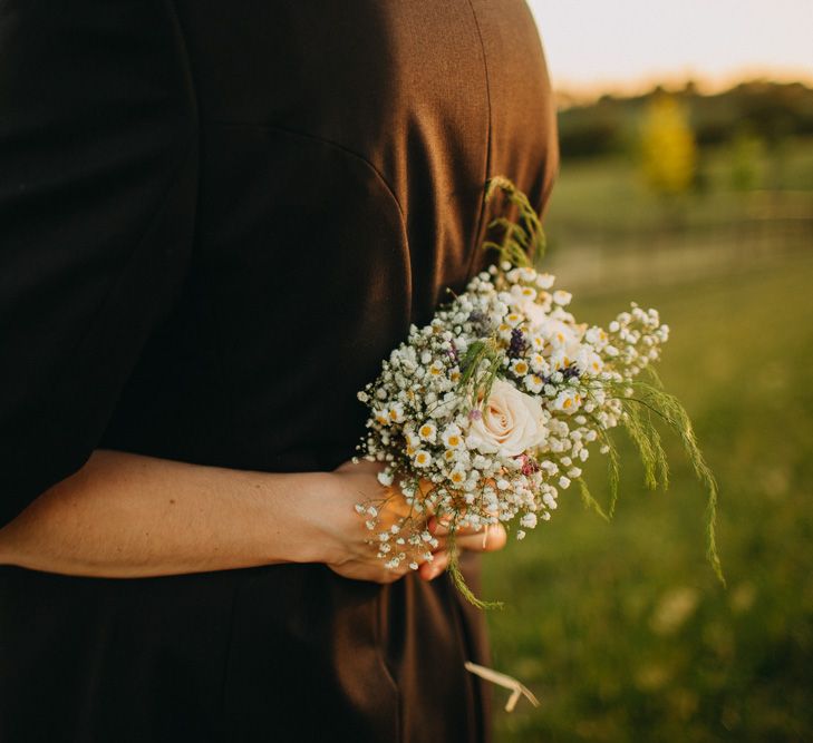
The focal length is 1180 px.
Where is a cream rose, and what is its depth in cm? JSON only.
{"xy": [507, 422], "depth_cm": 71.1}
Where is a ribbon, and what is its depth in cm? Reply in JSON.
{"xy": [504, 684], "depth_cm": 82.7}
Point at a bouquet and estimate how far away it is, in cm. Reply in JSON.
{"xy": [511, 407], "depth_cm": 71.8}
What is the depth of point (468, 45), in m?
0.714
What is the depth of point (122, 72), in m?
0.607
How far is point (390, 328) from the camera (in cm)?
72.2
